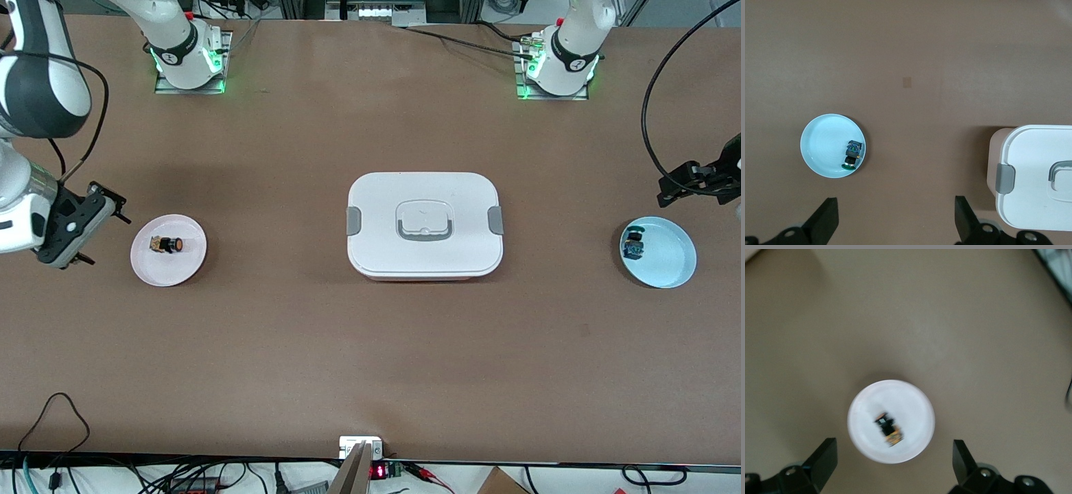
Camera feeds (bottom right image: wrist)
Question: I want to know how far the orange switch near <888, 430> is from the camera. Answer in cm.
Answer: 41

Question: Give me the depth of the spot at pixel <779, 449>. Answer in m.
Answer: 0.45

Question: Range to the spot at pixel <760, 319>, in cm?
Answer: 44

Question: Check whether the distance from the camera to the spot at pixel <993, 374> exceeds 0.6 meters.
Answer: No.

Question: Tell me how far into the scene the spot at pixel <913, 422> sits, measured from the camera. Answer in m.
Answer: 0.44

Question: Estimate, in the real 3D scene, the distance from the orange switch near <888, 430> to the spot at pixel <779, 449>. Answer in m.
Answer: 0.27

